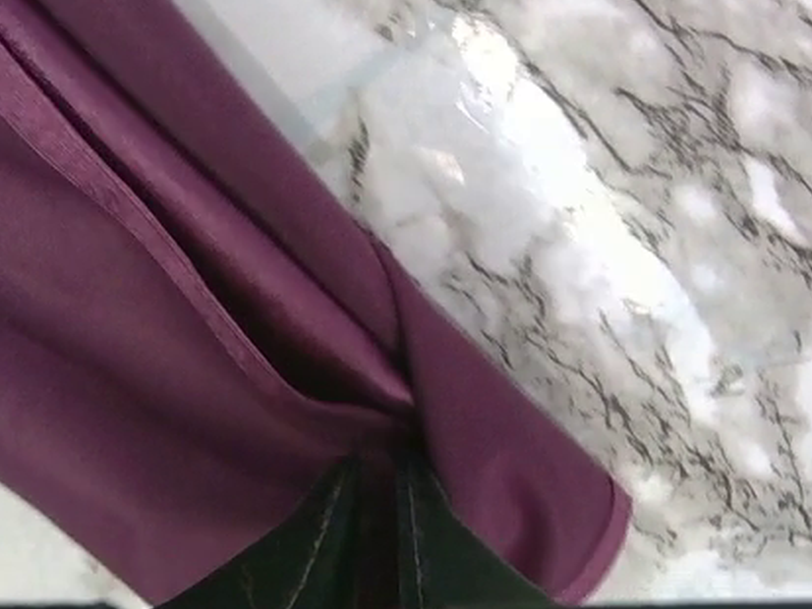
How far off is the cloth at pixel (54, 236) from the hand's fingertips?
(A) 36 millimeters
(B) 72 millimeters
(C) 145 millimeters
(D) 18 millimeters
B

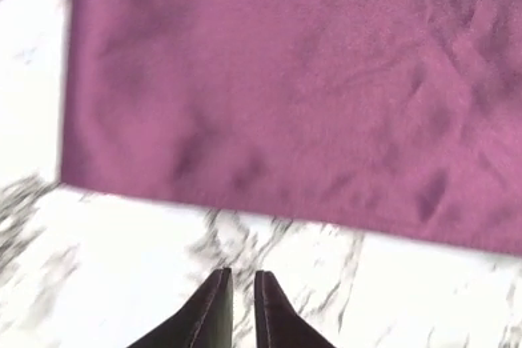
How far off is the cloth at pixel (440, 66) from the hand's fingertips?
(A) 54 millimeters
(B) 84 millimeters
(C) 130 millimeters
C

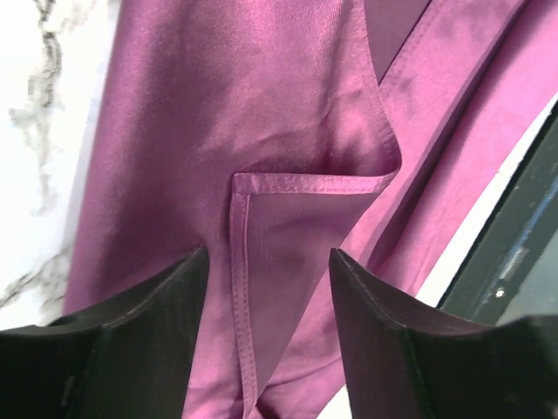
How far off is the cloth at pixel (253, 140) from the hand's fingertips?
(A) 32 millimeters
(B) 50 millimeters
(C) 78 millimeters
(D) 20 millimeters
B

